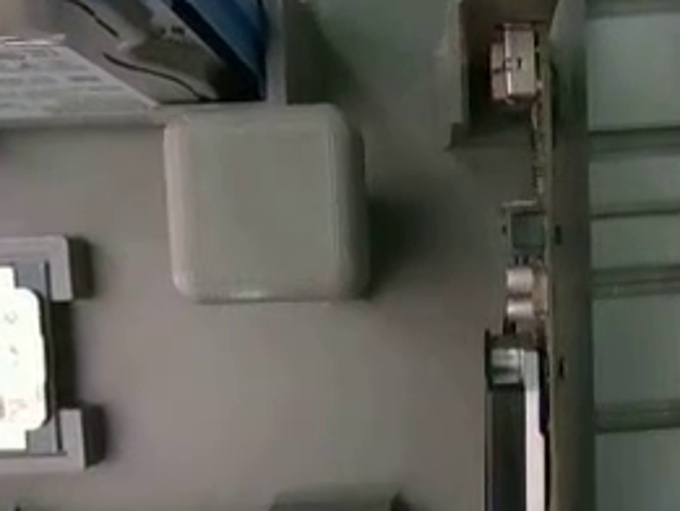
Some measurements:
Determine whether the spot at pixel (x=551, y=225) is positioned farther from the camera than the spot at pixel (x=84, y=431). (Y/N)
N.
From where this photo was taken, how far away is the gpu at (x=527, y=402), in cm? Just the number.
21.6
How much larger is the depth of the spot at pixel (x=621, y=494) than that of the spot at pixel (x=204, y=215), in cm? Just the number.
13.3
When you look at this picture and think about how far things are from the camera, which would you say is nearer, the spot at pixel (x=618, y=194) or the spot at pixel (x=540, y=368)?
spot at pixel (x=540, y=368)
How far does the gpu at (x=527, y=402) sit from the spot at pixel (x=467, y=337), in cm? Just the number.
7.9
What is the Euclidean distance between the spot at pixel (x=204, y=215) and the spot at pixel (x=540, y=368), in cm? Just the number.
9.0
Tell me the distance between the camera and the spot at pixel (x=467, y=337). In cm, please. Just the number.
29.4
